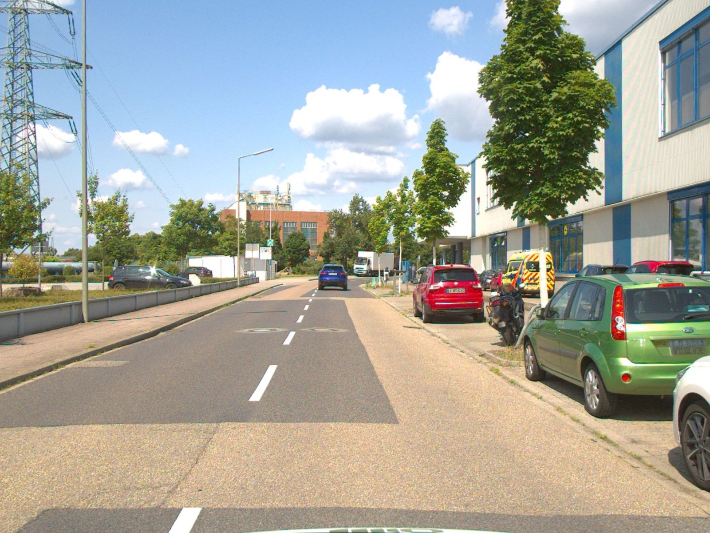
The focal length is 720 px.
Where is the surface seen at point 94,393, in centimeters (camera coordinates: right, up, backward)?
(-329, -153, -901)

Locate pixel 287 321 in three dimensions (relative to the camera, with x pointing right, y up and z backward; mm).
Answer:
(-2020, -1578, -21515)

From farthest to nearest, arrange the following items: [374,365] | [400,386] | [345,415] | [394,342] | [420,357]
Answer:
1. [394,342]
2. [420,357]
3. [374,365]
4. [400,386]
5. [345,415]

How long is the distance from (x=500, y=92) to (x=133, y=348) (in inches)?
340

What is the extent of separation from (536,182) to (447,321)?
31.5ft

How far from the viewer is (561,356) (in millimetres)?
8907

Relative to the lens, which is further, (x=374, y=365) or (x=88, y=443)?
(x=374, y=365)

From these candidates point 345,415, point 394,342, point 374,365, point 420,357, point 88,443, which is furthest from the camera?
point 394,342

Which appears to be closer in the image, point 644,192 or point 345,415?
point 345,415

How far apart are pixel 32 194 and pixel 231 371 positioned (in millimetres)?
14539

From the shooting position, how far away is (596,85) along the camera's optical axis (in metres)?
11.6

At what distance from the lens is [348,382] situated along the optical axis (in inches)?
388

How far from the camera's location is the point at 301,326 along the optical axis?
19382mm

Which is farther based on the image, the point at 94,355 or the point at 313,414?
the point at 94,355

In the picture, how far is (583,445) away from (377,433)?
6.15 ft

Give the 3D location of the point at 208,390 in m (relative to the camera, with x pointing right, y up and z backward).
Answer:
(-1.85, -1.49, -9.06)

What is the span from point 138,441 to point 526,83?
8460 mm

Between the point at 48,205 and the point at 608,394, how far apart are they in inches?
758

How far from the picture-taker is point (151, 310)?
24987mm

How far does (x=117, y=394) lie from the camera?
890 centimetres

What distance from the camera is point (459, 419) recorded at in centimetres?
767

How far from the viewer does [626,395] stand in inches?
311

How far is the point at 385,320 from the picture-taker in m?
22.4
